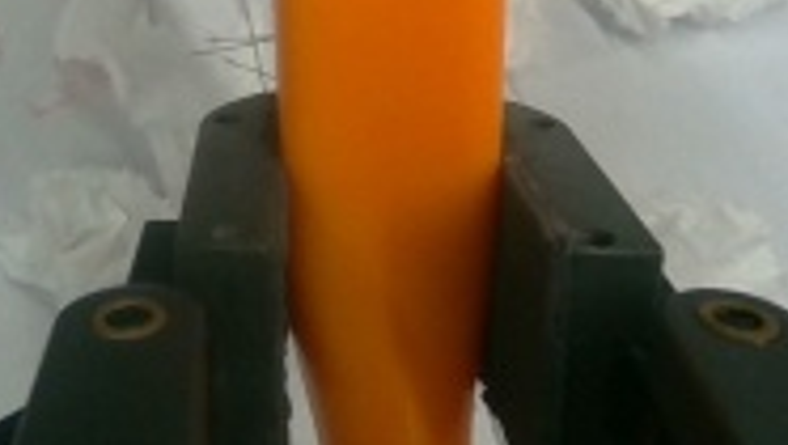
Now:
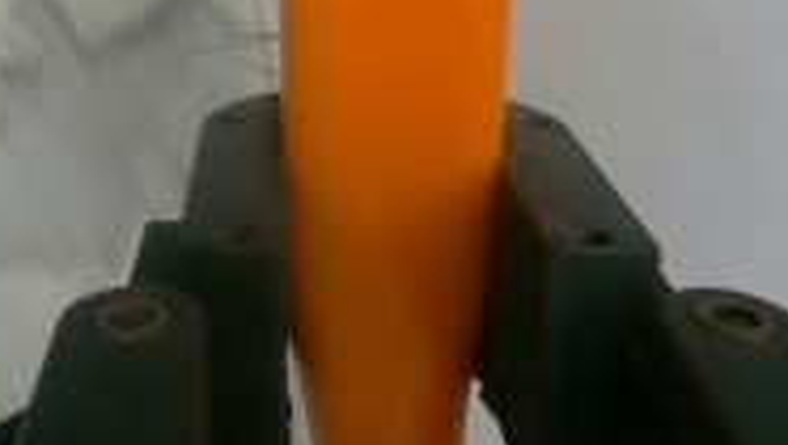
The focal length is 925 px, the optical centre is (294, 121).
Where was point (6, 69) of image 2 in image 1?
hidden
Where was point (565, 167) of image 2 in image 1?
on the gripper
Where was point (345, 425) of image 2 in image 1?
on the gripper
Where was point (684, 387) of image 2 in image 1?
on the gripper
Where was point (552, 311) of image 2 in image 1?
on the gripper
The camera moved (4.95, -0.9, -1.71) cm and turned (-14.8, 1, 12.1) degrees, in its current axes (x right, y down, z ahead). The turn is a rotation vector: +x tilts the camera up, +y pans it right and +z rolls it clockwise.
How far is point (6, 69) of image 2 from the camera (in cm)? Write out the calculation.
In image 1: hidden, so can't triangulate
Depth by eye ≈ 21.4 cm
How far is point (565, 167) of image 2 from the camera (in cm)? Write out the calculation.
In image 1: it moves with the camera, so can't triangulate
Depth by eye ≈ 9.0 cm
